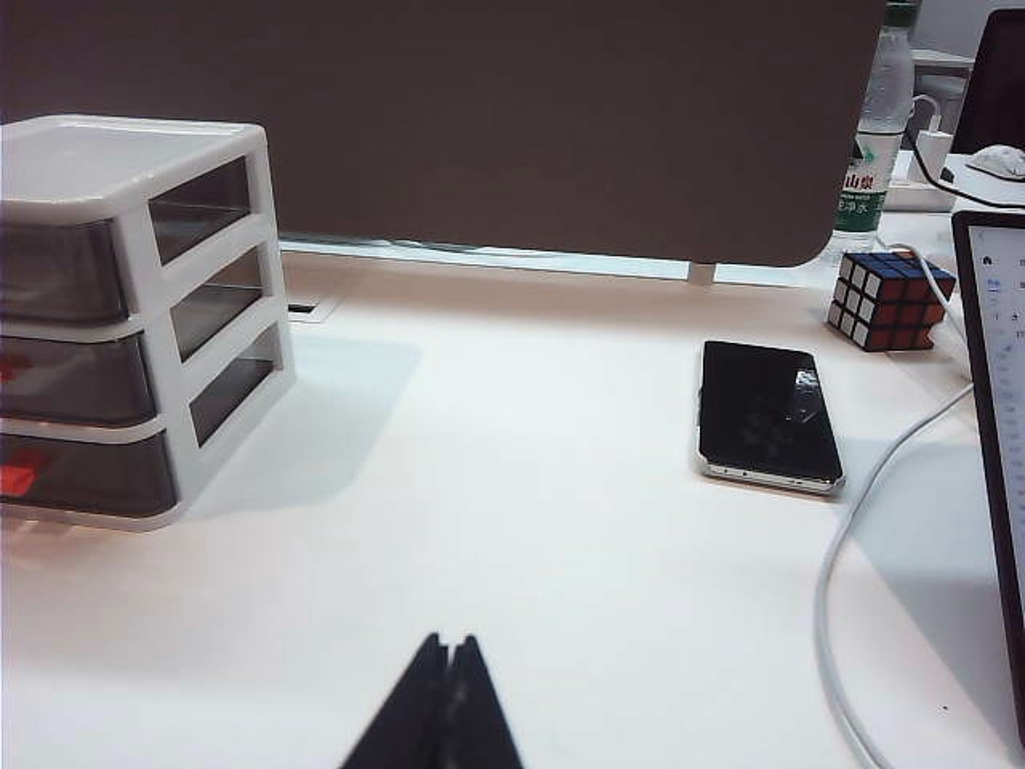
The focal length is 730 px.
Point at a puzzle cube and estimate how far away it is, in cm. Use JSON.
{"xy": [889, 298], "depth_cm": 53.0}
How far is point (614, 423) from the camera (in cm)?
45.3
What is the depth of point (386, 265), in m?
0.683
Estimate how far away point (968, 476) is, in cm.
41.7
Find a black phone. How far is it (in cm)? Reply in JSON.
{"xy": [767, 414], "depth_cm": 44.8}
